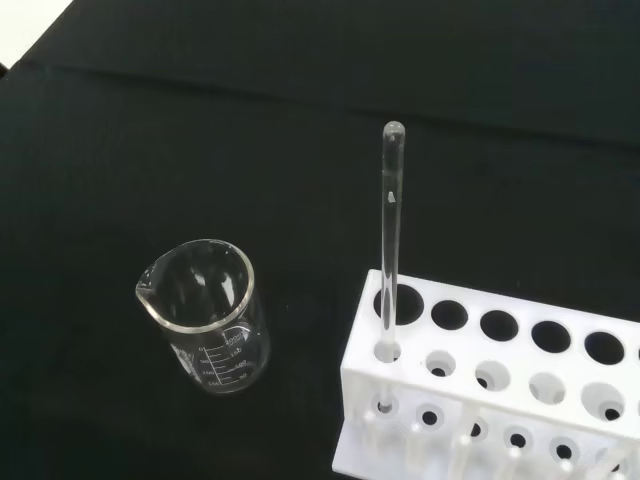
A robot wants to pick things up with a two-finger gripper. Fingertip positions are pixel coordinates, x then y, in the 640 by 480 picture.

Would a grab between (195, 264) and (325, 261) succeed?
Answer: No

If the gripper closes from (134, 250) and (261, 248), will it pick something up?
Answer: No

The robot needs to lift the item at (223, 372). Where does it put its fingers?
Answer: [[137, 334], [269, 280]]

